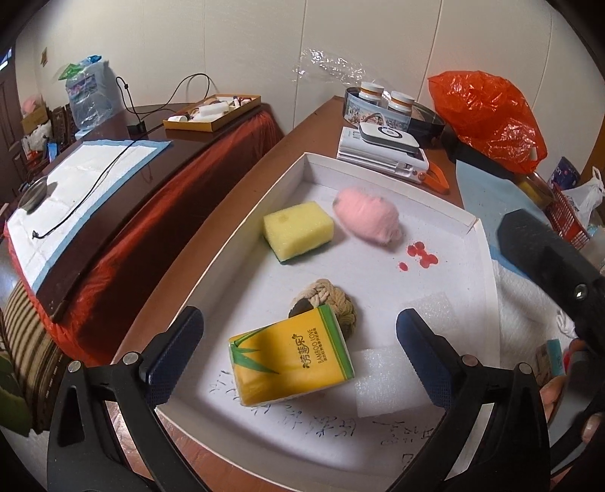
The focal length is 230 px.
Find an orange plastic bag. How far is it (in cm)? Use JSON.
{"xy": [482, 122], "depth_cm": 33.7}
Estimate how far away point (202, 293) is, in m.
0.162
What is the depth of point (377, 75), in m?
0.534
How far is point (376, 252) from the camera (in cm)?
23.6
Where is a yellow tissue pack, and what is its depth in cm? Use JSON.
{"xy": [297, 356], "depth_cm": 12.9}
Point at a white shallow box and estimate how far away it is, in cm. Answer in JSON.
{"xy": [312, 441], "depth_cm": 12.3}
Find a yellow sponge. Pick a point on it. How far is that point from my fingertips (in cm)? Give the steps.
Where the fingertips would meet: at (299, 308), depth ≈ 13.1 cm
Yellow sponge: at (301, 228), depth ≈ 20.8 cm
Ahead = object depth − fingertip depth = 20.8 − 13.1 = 7.7 cm
Right of the fingertips ≈ 0.2 cm
Down from the fingertips ≈ -5.2 cm
Straight-line distance = √(ahead² + right² + down²) = √(7.7² + 0.2² + (-5.2)²) = 9.3 cm
